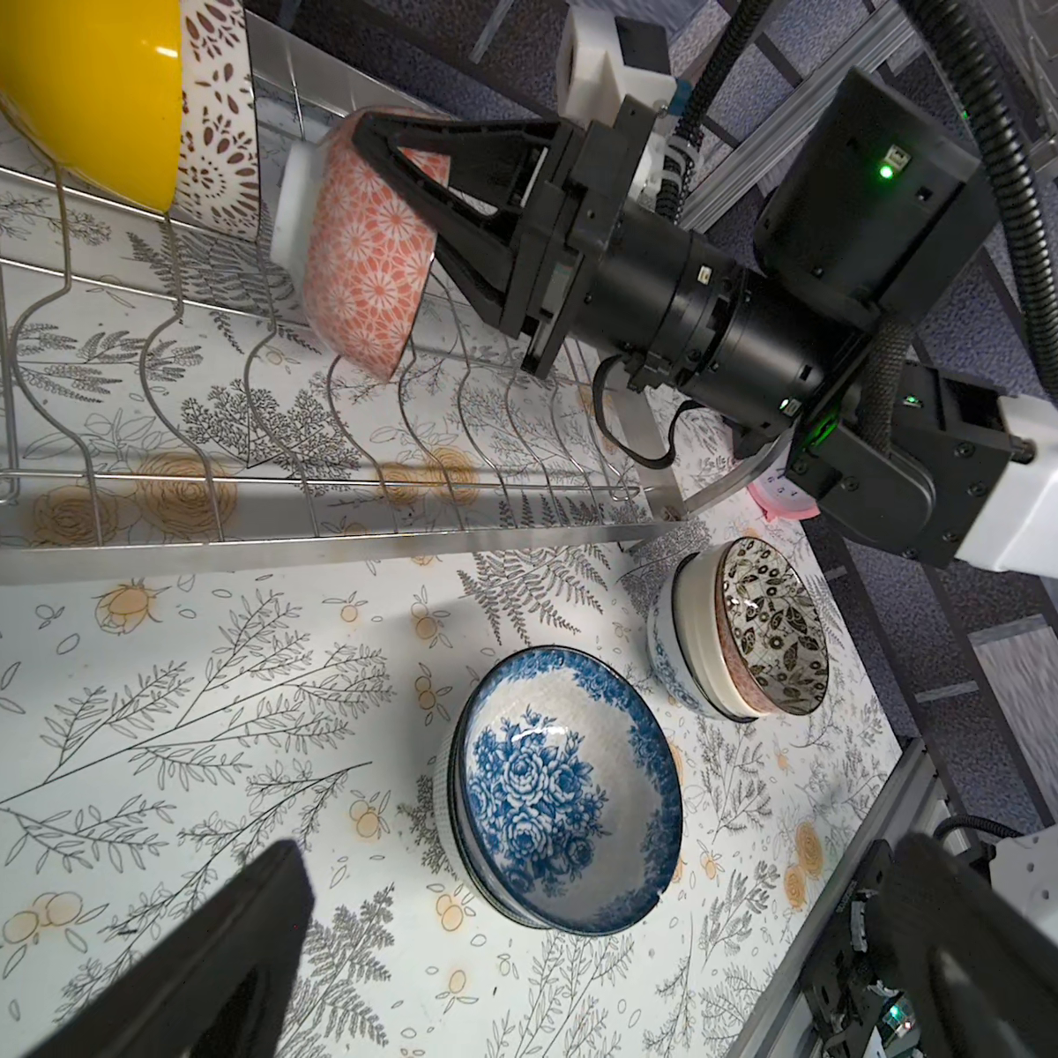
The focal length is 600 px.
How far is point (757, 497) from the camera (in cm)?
66.7
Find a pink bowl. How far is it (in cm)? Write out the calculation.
Location: (360, 274)
Endpoints: (309, 235), (433, 258)
Apparent span = sqrt((433 - 309)**2 + (258 - 235)**2) = 126 px
Real span ~ 4.8 cm
Distance = focal length * real span / apparent span = 600 * 4.8 / 126 = 22.9 cm
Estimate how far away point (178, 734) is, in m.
0.24
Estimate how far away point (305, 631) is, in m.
0.28
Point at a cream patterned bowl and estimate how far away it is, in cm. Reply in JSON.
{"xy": [218, 120], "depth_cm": 23.0}
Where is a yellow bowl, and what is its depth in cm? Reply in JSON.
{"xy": [85, 93], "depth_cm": 21.0}
